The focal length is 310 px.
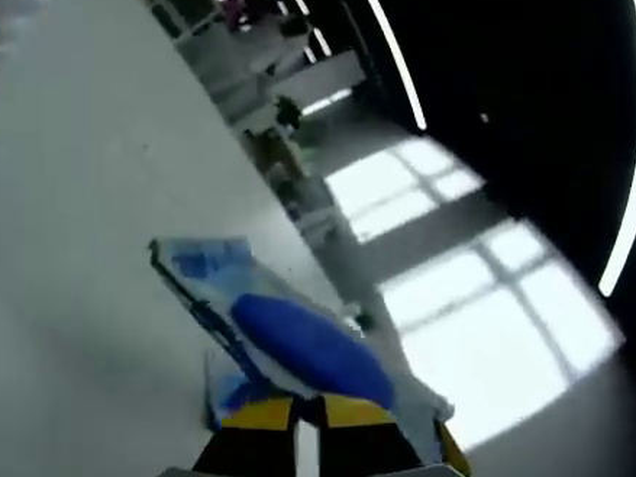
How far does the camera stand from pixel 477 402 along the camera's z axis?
1.83 metres

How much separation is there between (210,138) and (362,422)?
2.407 feet

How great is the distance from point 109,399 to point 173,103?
579mm

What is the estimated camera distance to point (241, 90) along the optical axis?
1.18 metres

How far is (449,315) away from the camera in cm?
242.7

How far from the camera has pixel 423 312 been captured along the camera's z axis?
2566mm

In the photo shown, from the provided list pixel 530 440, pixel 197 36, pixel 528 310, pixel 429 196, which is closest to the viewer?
pixel 197 36

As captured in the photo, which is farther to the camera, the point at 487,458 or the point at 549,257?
the point at 549,257

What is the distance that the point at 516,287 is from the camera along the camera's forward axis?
2263mm

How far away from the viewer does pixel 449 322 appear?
2.39m

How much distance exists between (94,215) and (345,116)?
20.306 ft

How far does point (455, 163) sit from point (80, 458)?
4.22 metres

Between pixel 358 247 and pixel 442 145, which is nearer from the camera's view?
pixel 358 247

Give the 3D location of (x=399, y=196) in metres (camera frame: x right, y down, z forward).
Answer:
(1.005, -0.527, 3.714)

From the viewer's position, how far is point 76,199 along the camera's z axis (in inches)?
8.62

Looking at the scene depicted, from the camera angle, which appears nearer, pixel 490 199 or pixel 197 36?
pixel 197 36

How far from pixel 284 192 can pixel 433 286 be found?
1.75 m

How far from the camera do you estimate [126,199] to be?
11.73 inches

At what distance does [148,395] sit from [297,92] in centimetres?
578.5

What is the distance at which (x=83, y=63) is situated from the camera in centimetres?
28.4

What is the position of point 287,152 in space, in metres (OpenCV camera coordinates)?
(-0.338, -0.984, 3.440)

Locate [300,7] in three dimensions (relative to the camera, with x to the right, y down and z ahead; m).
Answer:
(-0.239, -4.277, 4.520)

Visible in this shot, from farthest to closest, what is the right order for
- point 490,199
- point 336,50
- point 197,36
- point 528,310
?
point 336,50
point 490,199
point 528,310
point 197,36
